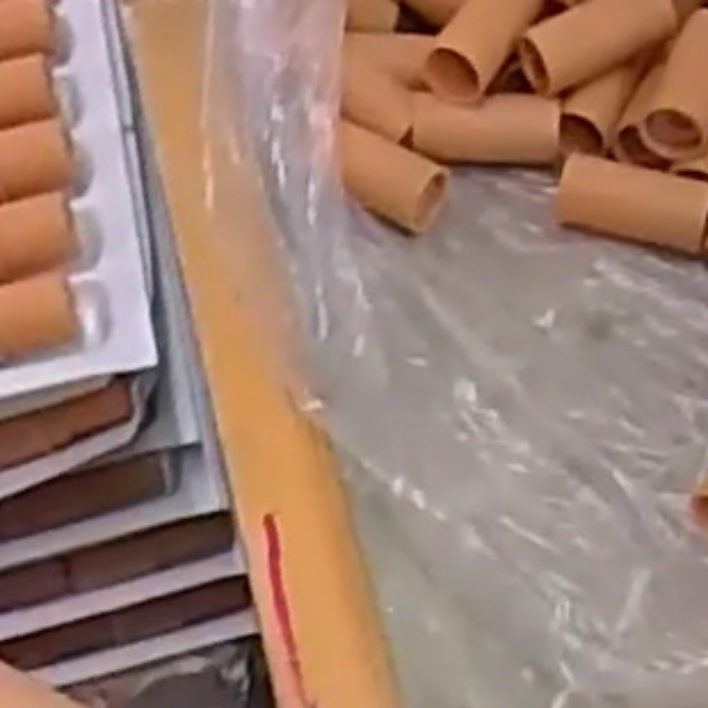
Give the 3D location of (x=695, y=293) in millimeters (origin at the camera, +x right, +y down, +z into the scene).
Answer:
(102, -18, 430)

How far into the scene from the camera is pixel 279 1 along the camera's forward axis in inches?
17.16

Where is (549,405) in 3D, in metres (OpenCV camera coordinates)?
(0.055, 0.014, 0.406)

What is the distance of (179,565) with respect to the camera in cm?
56.4

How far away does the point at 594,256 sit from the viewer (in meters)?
0.438

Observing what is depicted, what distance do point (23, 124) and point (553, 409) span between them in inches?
7.76

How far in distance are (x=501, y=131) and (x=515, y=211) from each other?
25 millimetres

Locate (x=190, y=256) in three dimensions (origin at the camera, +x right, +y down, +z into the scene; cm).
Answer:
(-4.4, -2.6, 41.2)

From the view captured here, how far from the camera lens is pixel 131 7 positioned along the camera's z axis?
19.37 inches

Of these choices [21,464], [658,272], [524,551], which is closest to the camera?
[524,551]

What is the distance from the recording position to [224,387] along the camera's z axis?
39.6 cm

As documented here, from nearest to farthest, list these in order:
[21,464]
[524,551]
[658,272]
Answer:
[524,551]
[658,272]
[21,464]

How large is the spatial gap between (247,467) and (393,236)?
0.325 ft

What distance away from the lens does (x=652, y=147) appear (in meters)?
0.439

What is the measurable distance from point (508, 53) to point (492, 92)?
13 mm

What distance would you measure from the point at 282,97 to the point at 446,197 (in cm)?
5.8

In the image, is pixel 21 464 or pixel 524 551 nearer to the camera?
pixel 524 551

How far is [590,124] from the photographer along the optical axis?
45.3 centimetres

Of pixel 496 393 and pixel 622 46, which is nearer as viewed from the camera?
pixel 496 393

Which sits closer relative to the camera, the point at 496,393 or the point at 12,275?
the point at 496,393

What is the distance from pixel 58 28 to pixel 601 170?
19.2 centimetres

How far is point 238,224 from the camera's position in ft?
1.344

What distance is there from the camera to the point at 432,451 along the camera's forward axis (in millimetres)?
398
